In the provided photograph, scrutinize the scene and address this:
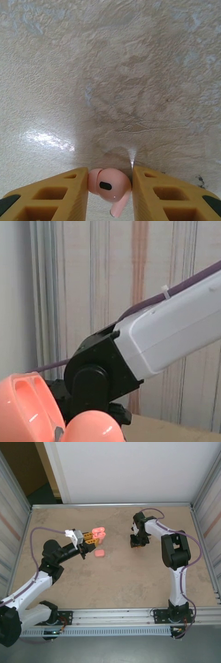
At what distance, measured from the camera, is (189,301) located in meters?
0.312

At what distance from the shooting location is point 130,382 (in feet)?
1.075

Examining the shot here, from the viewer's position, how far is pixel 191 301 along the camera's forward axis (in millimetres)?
312

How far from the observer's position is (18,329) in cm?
92.3

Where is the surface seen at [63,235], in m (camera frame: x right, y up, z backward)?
(-0.115, 0.228, -0.848)

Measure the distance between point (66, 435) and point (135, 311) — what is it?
0.921 feet

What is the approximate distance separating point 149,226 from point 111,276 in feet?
0.446

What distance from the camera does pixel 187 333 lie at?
1.046ft

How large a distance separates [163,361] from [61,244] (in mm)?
604

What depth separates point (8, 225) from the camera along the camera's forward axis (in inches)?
33.22

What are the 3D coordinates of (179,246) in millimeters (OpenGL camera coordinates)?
(142, 175, -743)

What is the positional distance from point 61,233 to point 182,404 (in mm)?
497

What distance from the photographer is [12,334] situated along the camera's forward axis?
902mm

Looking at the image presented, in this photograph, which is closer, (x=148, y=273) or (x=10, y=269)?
(x=148, y=273)

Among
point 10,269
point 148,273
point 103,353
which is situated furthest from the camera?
point 10,269

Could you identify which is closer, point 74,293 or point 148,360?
point 148,360

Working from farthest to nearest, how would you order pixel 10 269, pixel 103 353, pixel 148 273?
pixel 10 269 > pixel 148 273 > pixel 103 353

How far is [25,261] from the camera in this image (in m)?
0.916

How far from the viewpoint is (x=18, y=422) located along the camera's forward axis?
0.217ft

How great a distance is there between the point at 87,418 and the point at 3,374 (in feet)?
2.809

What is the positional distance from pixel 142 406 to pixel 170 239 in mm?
391

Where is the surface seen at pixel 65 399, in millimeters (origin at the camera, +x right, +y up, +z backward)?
(-47, -70, -350)
